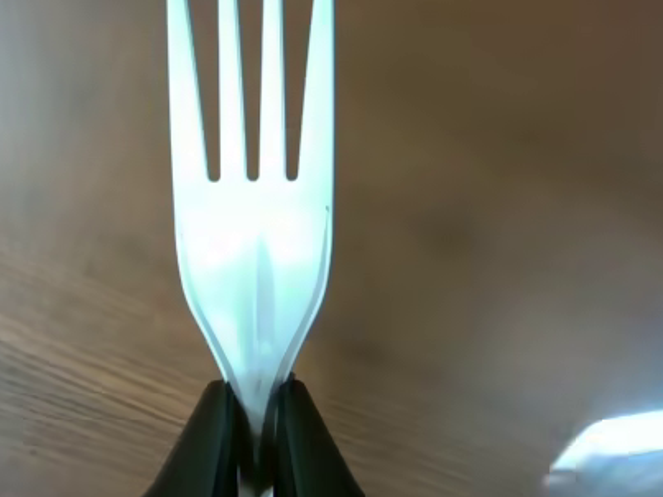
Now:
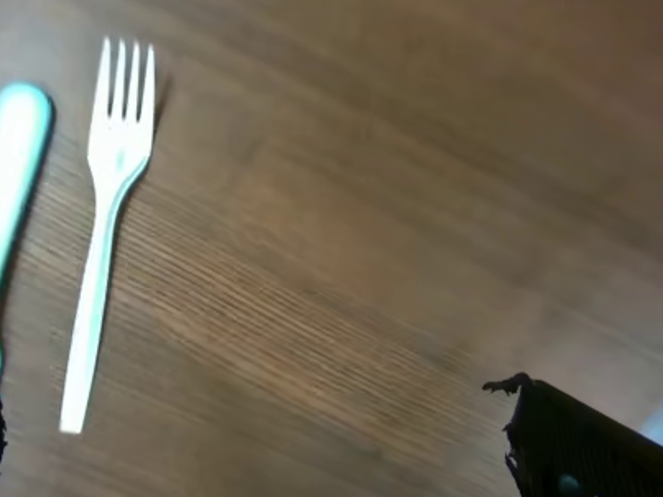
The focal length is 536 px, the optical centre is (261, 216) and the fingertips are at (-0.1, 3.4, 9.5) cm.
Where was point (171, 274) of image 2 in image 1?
out of view
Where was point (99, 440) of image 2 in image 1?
out of view
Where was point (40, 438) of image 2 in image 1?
out of view
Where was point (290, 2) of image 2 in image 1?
out of view
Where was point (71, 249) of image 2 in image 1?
out of view
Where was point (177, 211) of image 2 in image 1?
out of view
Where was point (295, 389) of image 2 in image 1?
[177, 403]
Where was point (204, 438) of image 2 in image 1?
[66, 477]
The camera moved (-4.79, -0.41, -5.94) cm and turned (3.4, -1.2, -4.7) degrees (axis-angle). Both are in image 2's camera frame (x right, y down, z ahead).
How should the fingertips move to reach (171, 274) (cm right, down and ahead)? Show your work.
In image 1: out of view, so can't triangulate
Estimated depth: about 24.1 cm
Right of the camera = (x - centre x) * depth / focal length = (171 - 261) * 24.1 / 536 = -4.0 cm
Down from the camera = (y - centre y) * depth / focal length = (274 - 216) * 24.1 / 536 = 2.6 cm
From the fingertips = (right, down, depth) - fingertips = (-4.0, 2.6, 24.1) - (-0.1, 3.4, 9.5) = (-3.9, -0.8, 14.6) cm
Is that point where the fingertips would close? no
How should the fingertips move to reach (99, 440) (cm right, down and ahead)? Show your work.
In image 1: out of view, so can't triangulate
Estimated depth: about 23.6 cm
Right of the camera = (x - centre x) * depth / focal length = (99 - 261) * 23.6 / 536 = -7.1 cm
Down from the camera = (y - centre y) * depth / focal length = (440 - 216) * 23.6 / 536 = 9.9 cm
From the fingertips = (right, down, depth) - fingertips = (-7.1, 9.9, 23.6) - (-0.1, 3.4, 9.5) = (-7.0, 6.5, 14.1) cm
Is that point where the fingertips would close? no
